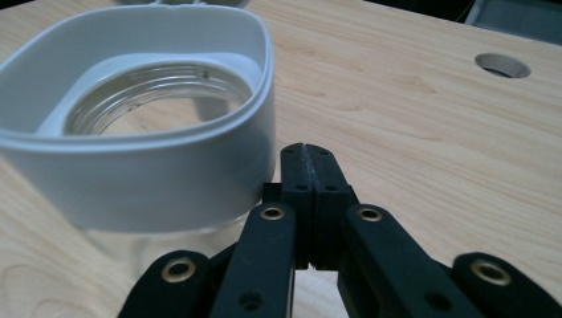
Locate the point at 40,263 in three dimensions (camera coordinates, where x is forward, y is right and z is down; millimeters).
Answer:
(151, -126, 55)

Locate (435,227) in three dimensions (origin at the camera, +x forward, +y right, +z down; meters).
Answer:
(0.167, 0.090, 0.040)

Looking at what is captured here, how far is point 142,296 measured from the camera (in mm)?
52

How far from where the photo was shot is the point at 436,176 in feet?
0.629

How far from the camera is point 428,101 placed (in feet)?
0.811

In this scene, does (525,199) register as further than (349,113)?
No

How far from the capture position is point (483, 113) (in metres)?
0.237

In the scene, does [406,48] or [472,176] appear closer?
[472,176]

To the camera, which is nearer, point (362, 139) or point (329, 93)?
point (362, 139)

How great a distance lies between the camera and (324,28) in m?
0.340

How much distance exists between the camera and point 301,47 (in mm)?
309

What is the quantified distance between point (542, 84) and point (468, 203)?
183 mm

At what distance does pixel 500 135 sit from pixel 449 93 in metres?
0.057

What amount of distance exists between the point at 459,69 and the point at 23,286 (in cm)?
36.8

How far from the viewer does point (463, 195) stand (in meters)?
0.182

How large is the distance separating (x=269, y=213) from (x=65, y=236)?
0.488ft

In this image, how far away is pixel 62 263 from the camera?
0.151 m
